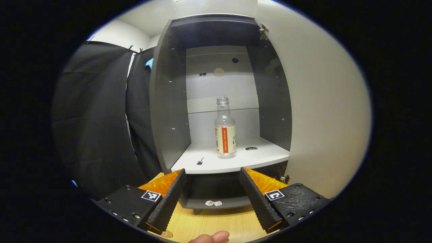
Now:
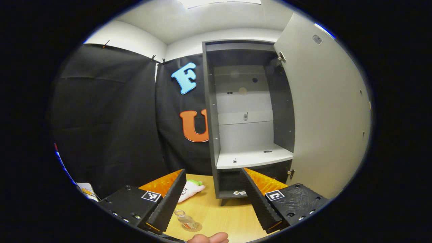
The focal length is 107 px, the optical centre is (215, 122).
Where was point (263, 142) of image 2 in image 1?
[245, 135]
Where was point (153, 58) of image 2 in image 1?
[130, 48]
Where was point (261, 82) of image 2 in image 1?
[242, 62]
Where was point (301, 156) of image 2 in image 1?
[300, 155]
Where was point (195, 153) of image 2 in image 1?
hidden
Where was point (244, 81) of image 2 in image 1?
[222, 61]
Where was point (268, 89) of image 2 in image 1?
[251, 69]
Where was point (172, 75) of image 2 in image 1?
[147, 63]
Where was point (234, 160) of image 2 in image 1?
[199, 160]
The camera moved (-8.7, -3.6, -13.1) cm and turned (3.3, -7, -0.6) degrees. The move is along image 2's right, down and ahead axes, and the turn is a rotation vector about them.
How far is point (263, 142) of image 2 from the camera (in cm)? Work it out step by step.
In image 1: (245, 135)
Lens distortion: too large to triangulate
Depth ~ 60.0 cm
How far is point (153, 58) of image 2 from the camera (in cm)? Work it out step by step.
In image 1: (130, 48)
Lens distortion: too large to triangulate
Depth ~ 75.3 cm
